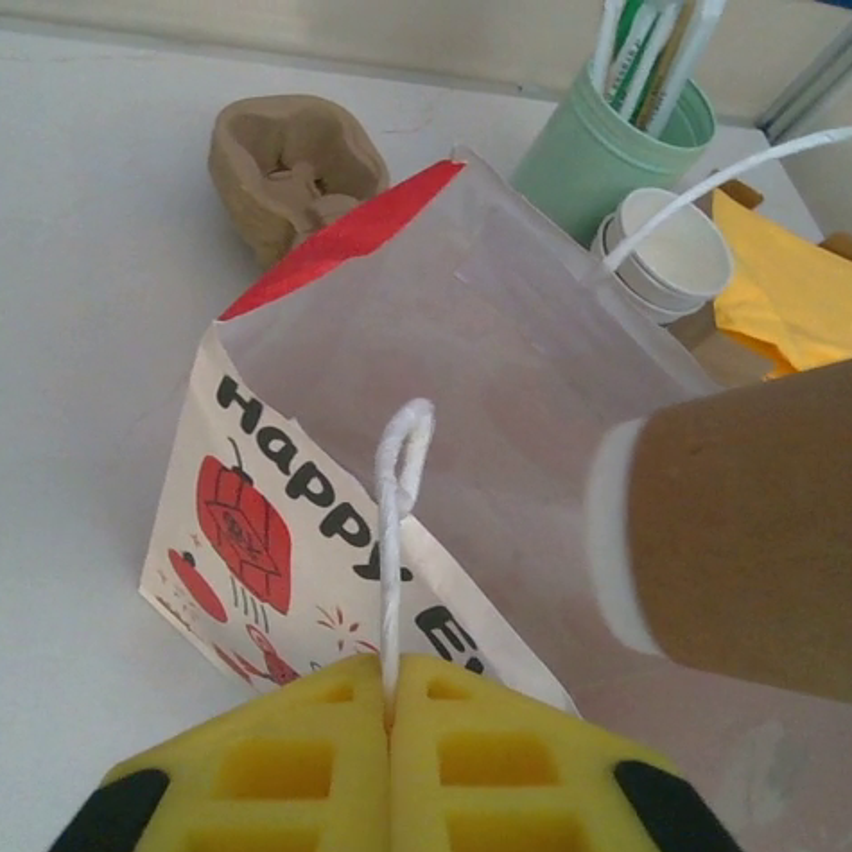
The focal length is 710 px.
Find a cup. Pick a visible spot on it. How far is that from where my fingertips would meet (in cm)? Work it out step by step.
Where the fingertips would meet: pixel (391, 691), depth ≈ 9.4 cm
Cup: pixel (587, 160), depth ≈ 48.6 cm
Forward = object depth - fingertip depth = 48.6 - 9.4 = 39.2 cm
Right of the fingertips ≈ 14.2 cm
Down from the fingertips ≈ -22.1 cm
Straight-line distance = √(forward² + right² + down²) = √(39.2² + 14.2² + (-22.1)²) = 47.2 cm
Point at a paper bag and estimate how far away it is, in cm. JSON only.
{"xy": [443, 295], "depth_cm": 27.1}
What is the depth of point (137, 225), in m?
0.483
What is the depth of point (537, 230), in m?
0.224
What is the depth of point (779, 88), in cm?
83.8
